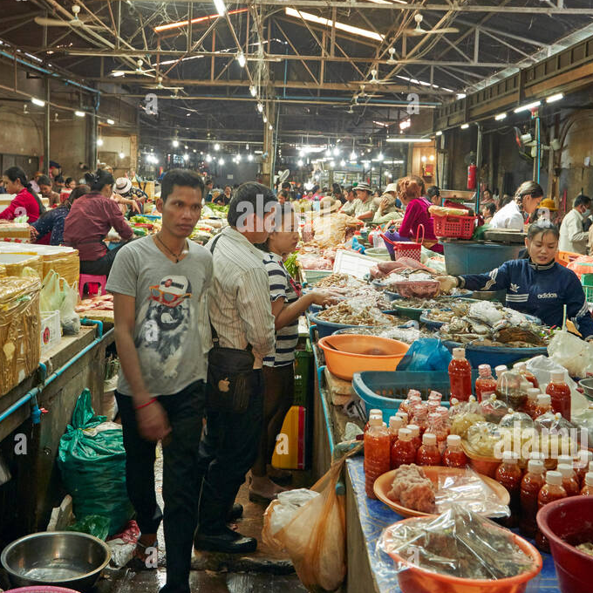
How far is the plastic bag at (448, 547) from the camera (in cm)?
156.8
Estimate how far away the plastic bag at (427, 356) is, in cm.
296.7
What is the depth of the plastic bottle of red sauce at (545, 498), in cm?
174.3
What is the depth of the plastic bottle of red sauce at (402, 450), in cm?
210.4
